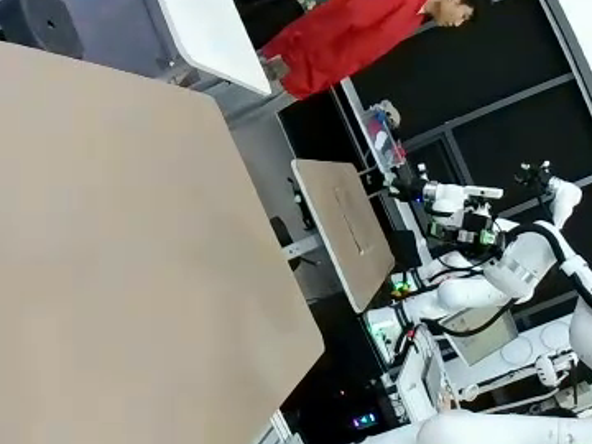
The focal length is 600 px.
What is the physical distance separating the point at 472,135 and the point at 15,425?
440.6 cm

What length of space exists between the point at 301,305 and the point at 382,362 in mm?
941

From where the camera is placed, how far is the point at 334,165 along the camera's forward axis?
102.27 inches

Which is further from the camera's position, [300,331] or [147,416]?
[300,331]

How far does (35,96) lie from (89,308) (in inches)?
10.62

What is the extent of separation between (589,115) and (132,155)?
422.7cm

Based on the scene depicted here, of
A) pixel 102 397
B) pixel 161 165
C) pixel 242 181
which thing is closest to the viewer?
pixel 102 397

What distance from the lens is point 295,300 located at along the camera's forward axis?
119.6 cm

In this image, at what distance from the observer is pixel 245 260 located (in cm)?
106.0

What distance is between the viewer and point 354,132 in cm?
434.8

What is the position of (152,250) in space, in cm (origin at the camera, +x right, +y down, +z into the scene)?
(-19.3, 3.5, 78.5)

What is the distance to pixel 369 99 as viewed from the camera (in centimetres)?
466.7

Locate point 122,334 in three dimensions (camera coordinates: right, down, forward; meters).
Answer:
(-0.198, 0.121, 0.648)

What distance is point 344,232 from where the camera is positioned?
88.75 inches

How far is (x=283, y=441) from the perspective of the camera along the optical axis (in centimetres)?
118.8

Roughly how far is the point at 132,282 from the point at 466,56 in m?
4.22

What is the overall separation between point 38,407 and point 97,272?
20.1cm

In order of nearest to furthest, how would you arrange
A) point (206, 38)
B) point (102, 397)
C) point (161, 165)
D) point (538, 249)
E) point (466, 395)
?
1. point (102, 397)
2. point (161, 165)
3. point (538, 249)
4. point (206, 38)
5. point (466, 395)

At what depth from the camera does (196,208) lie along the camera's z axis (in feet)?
3.16

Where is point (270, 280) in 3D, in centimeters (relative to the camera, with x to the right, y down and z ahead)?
(-4.9, 10.9, 112.4)

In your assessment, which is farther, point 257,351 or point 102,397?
point 257,351

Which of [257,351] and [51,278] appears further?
[257,351]

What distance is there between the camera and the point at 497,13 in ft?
14.12
